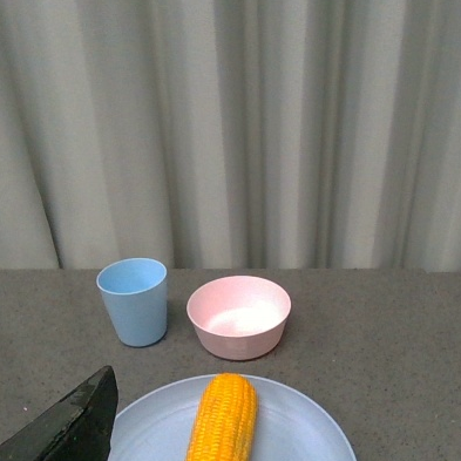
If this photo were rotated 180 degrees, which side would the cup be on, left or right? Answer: right
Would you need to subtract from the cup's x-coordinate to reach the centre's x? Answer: no
